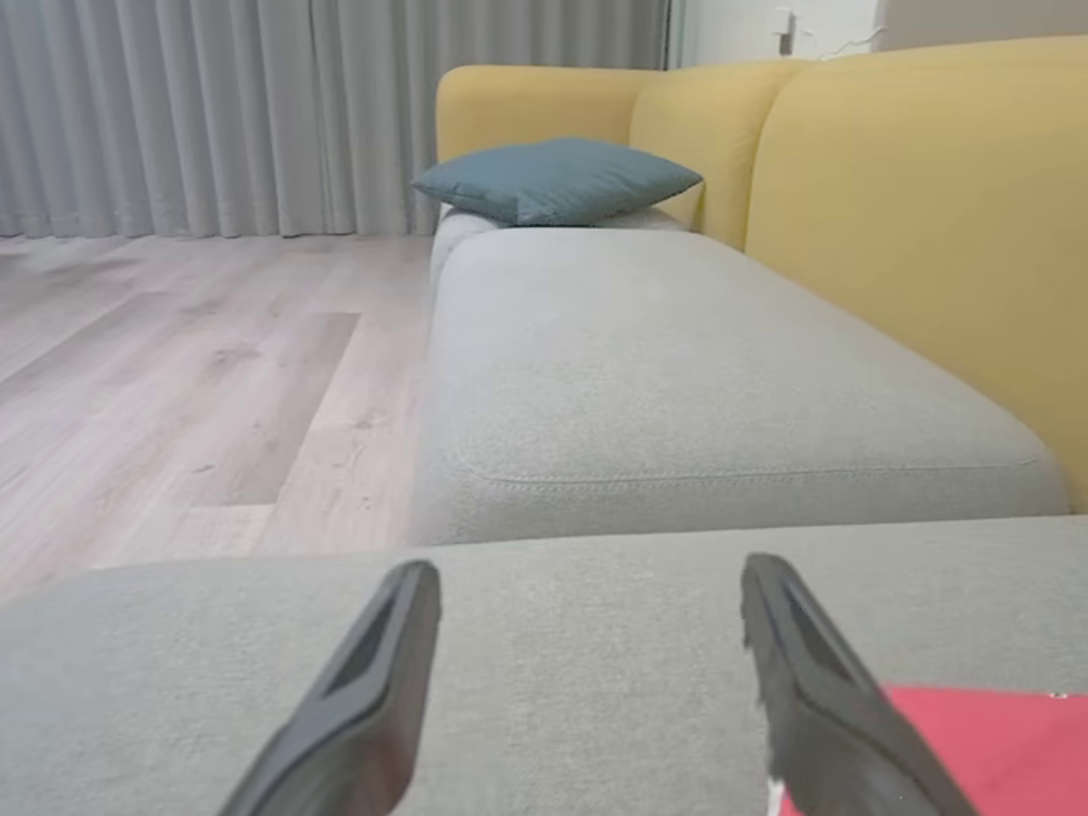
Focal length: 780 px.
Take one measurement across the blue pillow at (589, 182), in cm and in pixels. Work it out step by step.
Physical size ≈ 64.4 cm
Edges: (413, 182), (696, 182)
Size in the image = 696 - 413 = 283 px
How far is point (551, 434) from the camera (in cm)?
63.5
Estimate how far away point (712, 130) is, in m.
1.70
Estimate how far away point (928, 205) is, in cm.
94.6
